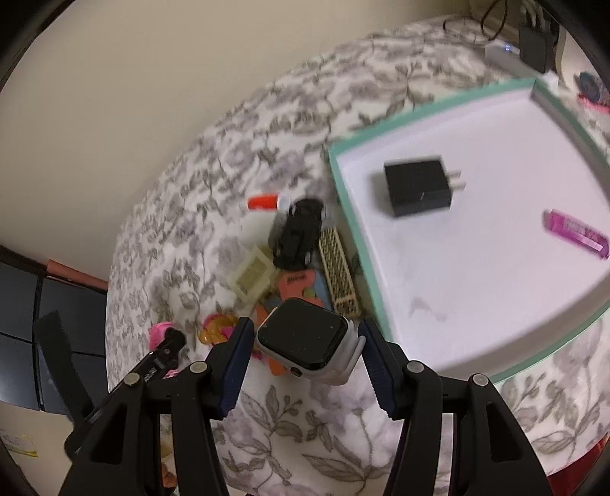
- How long is the black toy car at pixel column 293, row 250 in actual size? A rough figure will do. Reply in plain English.
- About 72 mm, I think.
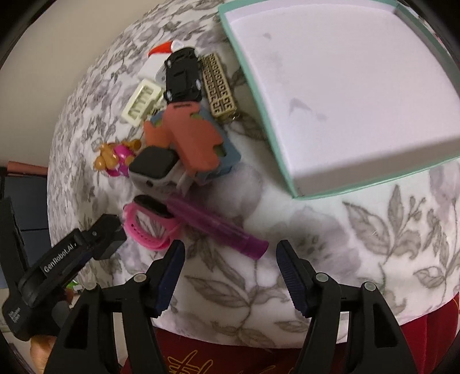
- How long is the purple tube at pixel column 224, row 231 in actual size? A rough figure will do. Reply in plain English.
- About 80 mm, I think.
